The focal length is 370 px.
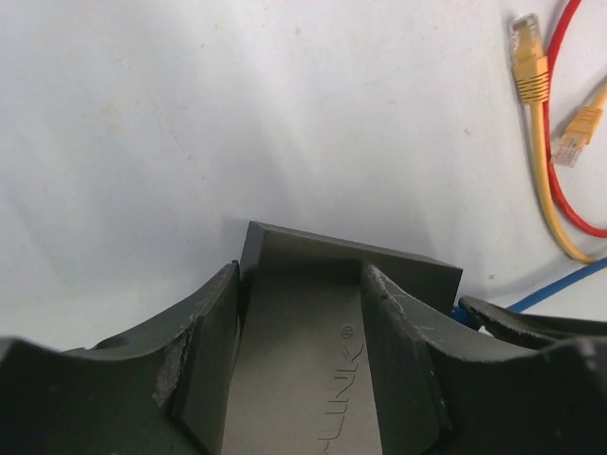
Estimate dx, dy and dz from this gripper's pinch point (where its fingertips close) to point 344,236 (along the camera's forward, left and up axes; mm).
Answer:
(24, -20, 15)

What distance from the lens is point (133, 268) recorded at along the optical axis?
0.460 ft

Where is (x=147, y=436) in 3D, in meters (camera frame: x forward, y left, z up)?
(0.066, 0.029, -0.037)

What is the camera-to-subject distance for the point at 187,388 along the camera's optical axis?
80 mm

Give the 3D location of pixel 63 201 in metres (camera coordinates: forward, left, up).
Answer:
(0.128, 0.085, 0.010)

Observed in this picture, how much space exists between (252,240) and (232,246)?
1.4 centimetres

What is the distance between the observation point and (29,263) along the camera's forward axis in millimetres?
127

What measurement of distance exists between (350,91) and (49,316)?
148 mm

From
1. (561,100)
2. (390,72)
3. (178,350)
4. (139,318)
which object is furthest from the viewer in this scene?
(561,100)

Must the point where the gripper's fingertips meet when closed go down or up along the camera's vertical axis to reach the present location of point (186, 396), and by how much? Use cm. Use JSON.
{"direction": "down", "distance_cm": 1.8}

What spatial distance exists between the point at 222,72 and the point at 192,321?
0.317 feet

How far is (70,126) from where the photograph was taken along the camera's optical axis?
0.125 meters

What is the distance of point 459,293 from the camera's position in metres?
0.208

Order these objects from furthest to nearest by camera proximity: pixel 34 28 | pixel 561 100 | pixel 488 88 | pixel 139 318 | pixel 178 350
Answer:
pixel 561 100
pixel 488 88
pixel 139 318
pixel 34 28
pixel 178 350

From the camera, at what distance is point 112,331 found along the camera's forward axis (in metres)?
0.141

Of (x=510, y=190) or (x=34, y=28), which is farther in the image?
(x=510, y=190)

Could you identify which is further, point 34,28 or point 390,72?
point 390,72

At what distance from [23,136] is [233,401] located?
11.9 centimetres

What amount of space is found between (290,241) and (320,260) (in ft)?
0.048

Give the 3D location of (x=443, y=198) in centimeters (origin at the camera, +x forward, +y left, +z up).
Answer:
(19.2, -7.1, 1.7)

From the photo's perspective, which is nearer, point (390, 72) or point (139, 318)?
point (139, 318)

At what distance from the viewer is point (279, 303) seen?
0.459 ft

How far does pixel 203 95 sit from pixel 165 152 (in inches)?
1.02

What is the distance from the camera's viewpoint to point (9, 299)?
127 millimetres

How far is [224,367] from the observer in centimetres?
11.6

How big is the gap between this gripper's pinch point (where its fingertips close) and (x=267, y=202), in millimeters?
34

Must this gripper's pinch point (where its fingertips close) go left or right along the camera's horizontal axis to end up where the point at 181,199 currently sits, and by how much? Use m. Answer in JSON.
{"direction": "left", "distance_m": 0.046}
